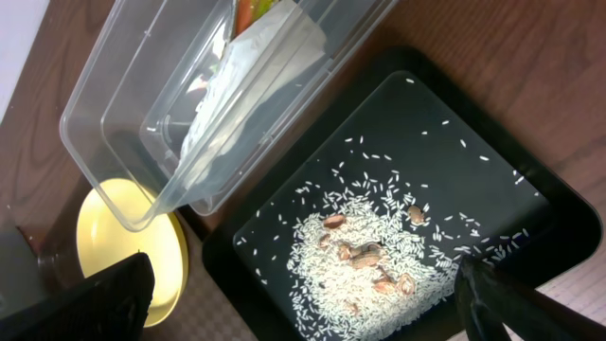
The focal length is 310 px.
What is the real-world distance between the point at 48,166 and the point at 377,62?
49.5 centimetres

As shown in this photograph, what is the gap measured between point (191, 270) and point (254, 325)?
102 millimetres

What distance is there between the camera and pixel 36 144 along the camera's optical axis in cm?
46.5

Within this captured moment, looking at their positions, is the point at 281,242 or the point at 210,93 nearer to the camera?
the point at 210,93

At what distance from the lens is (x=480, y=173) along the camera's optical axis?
23.4 centimetres

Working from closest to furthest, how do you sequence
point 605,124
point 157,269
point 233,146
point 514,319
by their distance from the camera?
point 514,319
point 605,124
point 233,146
point 157,269

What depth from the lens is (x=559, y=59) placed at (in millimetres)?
210

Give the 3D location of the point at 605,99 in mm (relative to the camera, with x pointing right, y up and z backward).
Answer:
(203, 46, -203)

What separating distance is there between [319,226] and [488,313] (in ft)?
0.69

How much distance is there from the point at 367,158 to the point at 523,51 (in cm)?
13.5

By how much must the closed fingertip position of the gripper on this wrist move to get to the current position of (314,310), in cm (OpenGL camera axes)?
(1.5, -10.4, -20.6)

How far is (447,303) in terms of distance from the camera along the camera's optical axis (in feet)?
0.82

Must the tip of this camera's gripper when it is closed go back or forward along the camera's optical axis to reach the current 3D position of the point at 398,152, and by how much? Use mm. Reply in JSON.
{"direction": "forward", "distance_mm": 161}

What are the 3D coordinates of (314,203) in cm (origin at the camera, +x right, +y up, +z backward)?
(1.4, -3.2, -29.0)

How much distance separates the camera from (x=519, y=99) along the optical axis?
222 millimetres

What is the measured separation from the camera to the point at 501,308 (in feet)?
0.25

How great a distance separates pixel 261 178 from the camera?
31.1cm

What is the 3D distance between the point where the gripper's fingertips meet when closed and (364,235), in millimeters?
188

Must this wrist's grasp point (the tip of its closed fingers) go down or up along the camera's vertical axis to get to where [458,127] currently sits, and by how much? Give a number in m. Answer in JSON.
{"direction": "up", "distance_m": 0.067}

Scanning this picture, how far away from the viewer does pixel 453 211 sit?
0.24 metres

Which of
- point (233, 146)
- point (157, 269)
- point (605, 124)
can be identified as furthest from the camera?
point (157, 269)

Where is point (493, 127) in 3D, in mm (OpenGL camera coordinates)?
(145, 31, -228)

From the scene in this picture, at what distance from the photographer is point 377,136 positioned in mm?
262

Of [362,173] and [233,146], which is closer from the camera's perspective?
[362,173]

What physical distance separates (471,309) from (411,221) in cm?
17.4

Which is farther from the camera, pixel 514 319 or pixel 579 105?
pixel 579 105

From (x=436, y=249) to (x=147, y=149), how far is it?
0.31 meters
